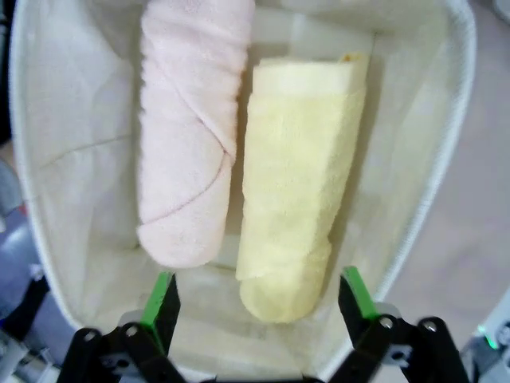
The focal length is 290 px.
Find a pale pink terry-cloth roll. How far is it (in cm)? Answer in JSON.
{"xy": [195, 40], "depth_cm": 15.5}
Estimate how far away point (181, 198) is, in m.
0.203
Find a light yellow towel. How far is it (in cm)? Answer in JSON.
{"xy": [305, 107], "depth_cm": 16.0}
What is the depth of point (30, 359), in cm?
176.8
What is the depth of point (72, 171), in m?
0.182
